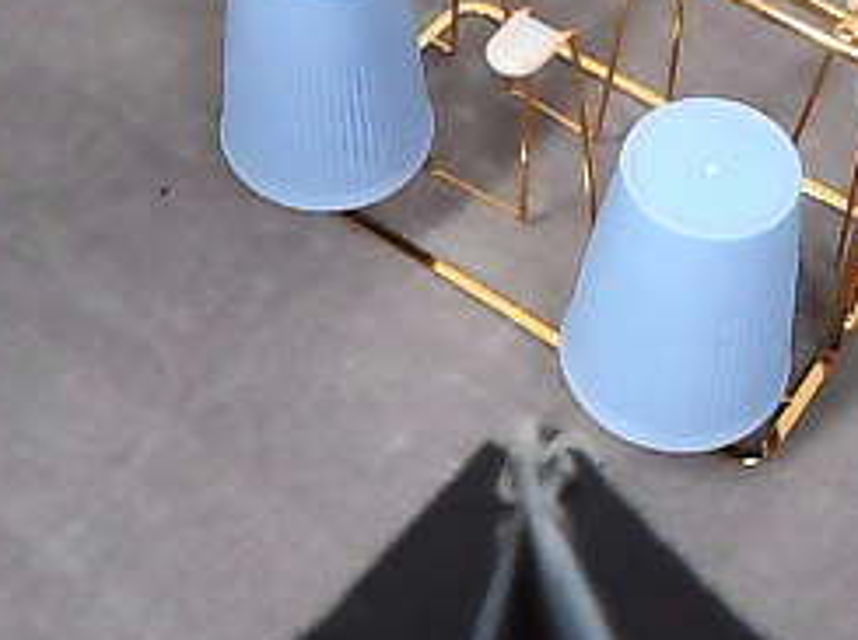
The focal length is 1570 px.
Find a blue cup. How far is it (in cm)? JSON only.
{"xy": [323, 124], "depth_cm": 55.4}
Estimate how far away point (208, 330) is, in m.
0.610
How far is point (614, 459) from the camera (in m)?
0.584
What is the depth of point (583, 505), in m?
0.115
